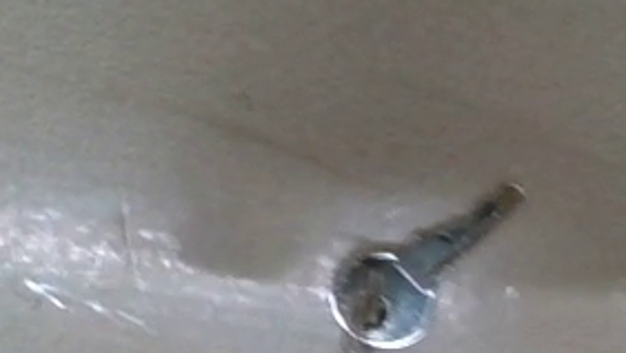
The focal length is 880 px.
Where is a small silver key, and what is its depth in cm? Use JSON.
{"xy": [382, 283], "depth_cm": 11.8}
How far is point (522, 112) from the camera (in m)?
0.11
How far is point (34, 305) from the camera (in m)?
0.12
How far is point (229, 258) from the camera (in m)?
0.12
